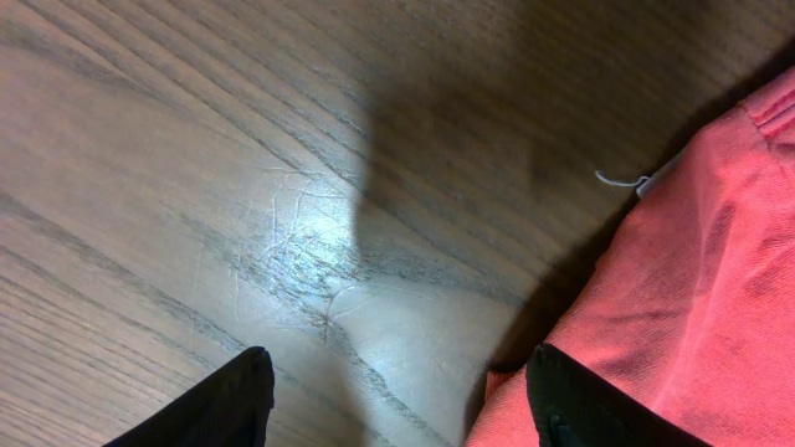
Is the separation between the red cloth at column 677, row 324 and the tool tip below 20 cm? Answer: Yes
